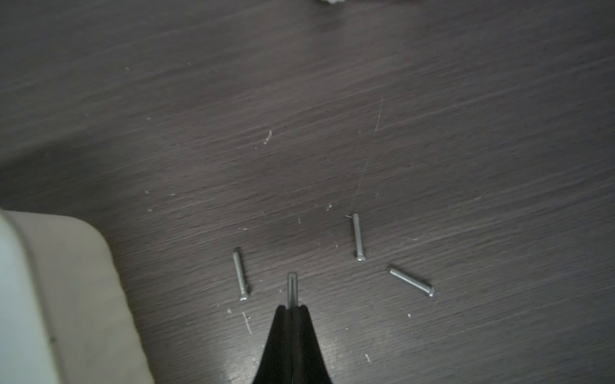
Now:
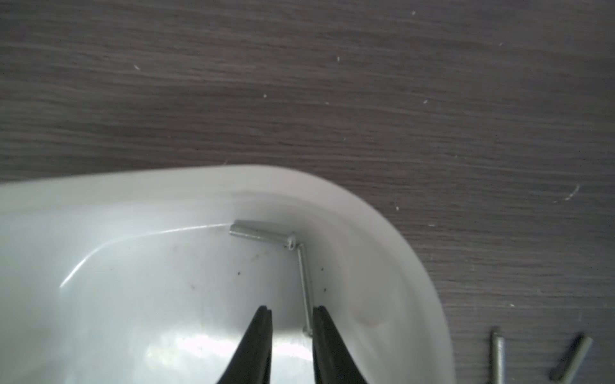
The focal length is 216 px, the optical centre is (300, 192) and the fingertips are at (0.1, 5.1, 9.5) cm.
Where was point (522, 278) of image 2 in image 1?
[247, 207]
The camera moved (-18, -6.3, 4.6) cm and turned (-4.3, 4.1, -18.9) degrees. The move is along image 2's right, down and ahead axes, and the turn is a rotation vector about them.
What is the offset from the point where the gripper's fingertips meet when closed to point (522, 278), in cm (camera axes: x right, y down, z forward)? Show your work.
Same point in image 1: (247, 207)
Lens distortion: small
Without the rotation = (247, 207) rotated by (4.3, -4.1, 18.9) degrees = (231, 170)
Shift in x = 231 - 522 = -291 px
Pixels from centre = 231 - 300 = -69 px
Depth = (focal length × move right - pixels from centre × move ahead) / shift = (216 × (-18) - (-69) × 4.6) / (-291) = (-3888 - (-317.4)) / (-291) = -3570.6 / (-291) = 12.3 cm
Right of the camera ≈ 12.7 cm
Down from the camera ≈ 4.6 cm
Offset = (right, down, depth) - fingertips = (12.7, 4.6, 12.3) - (0.1, 5.1, 9.5) = (12.6, -0.5, 2.8) cm
Between the fingers? no
